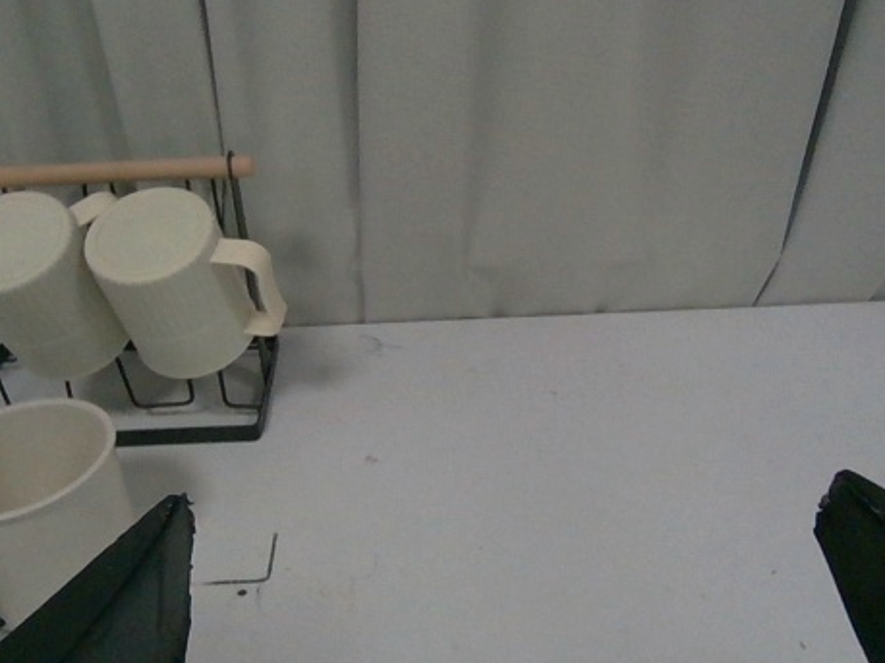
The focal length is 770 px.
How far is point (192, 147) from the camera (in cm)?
54.2
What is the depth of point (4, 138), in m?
0.54
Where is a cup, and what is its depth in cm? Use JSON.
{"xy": [35, 520], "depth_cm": 35.2}
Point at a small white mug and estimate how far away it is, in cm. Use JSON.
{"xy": [10, 258], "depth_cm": 42.5}
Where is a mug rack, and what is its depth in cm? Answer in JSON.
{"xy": [221, 172], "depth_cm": 48.9}
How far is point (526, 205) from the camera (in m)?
0.60
